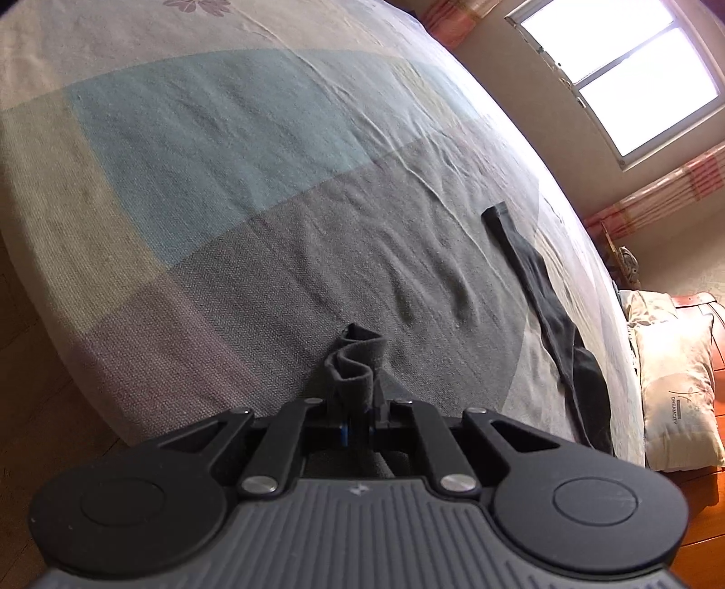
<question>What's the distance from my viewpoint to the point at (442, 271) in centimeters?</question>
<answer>28.0</answer>
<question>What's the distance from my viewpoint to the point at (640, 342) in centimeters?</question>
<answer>109.0</answer>
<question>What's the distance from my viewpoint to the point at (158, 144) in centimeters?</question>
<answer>15.9</answer>
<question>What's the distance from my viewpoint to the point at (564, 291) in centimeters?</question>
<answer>53.7</answer>
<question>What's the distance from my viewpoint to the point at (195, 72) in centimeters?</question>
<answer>19.5</answer>
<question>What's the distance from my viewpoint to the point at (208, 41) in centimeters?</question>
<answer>21.6</answer>
